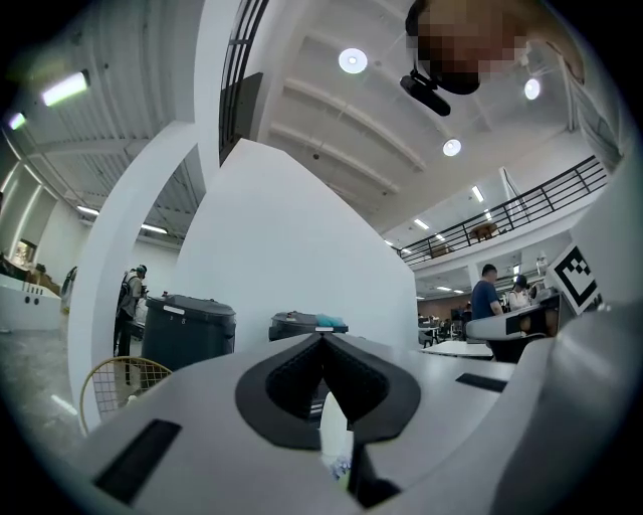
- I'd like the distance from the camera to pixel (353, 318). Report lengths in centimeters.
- 211.8 cm
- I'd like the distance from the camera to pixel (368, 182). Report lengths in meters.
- 6.125 m
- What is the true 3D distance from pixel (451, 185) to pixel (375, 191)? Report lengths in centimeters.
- 327.6 cm
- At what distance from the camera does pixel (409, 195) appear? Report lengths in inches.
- 234.8 in
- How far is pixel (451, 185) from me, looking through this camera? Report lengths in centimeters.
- 443.9 cm
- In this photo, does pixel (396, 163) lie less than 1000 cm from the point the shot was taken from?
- yes
